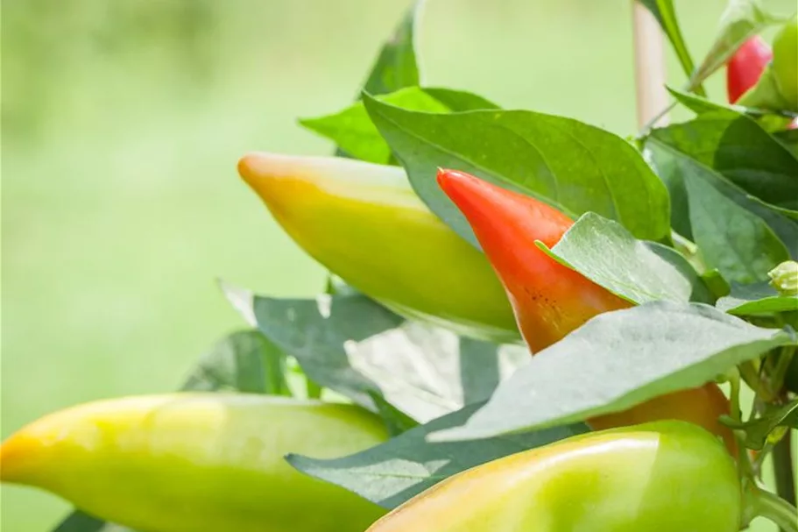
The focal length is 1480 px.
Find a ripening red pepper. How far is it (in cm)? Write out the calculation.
Location: (559, 290)
Edge pixels: (443, 169), (732, 453)
Size in the image = sqrt((732 - 443)^2 + (453 - 169)^2) = 405 px
True size: about 10.0 cm
Depth = focal length * true size / size in the image = 1480 * 10.0 / 405 = 36.5 cm
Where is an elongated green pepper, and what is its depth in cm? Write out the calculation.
Location: (383, 240)
Edge pixels: (246, 156), (517, 329)
Size in the image = sqrt((517 - 246)^2 + (329 - 156)^2) = 322 px
True size: about 9.1 cm
Depth = focal length * true size / size in the image = 1480 * 9.1 / 322 = 41.8 cm
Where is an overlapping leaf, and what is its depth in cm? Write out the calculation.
Location: (526, 163)
Edge pixels: (371, 118), (666, 195)
Size in the image = sqrt((666 - 371)^2 + (195 - 118)^2) = 305 px
True size: about 8.1 cm
Depth = focal length * true size / size in the image = 1480 * 8.1 / 305 = 39.3 cm
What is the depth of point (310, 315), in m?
0.48
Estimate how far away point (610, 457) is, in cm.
33.7
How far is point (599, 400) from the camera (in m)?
0.29
